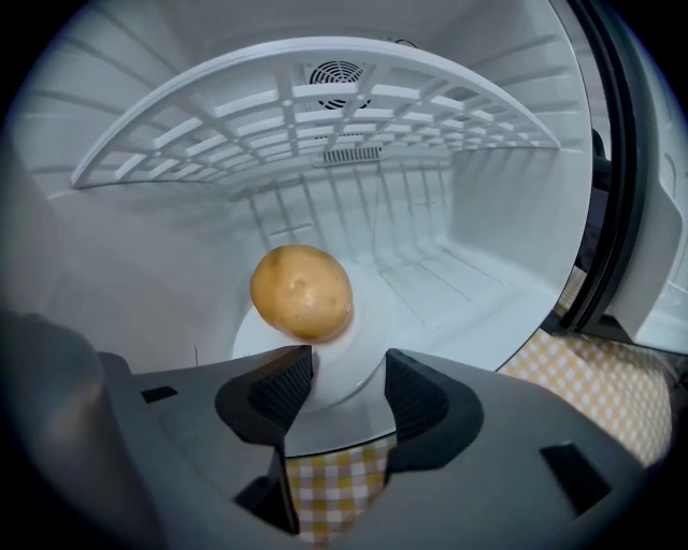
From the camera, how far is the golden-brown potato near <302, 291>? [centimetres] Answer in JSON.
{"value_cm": 11.0}

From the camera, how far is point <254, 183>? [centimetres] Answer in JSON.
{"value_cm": 17.6}

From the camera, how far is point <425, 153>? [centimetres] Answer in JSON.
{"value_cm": 20.1}

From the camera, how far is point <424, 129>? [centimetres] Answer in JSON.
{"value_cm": 11.0}

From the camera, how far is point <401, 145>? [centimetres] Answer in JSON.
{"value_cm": 16.9}

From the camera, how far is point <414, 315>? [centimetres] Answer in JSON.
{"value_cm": 15.1}

